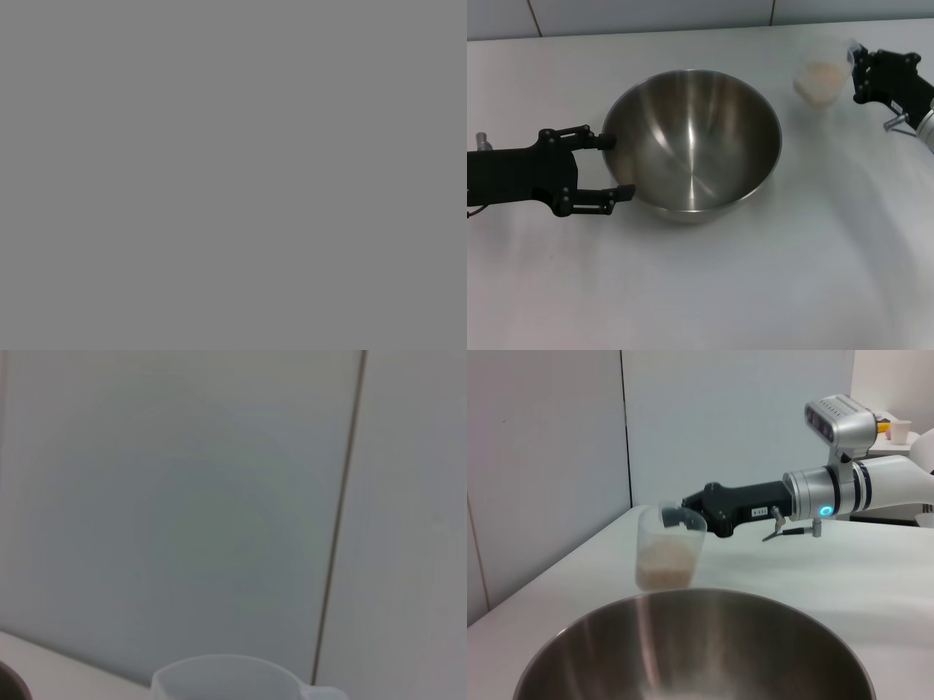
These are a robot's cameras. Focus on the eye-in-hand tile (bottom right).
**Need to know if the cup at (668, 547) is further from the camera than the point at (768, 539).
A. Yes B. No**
B.

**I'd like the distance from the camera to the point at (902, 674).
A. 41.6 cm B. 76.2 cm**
A.

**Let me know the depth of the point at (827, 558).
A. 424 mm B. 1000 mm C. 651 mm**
C.

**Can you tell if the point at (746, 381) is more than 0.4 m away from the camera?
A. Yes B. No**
A.

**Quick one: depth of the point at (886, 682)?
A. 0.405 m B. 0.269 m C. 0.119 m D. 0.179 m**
A.

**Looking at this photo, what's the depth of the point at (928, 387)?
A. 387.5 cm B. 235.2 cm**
B.

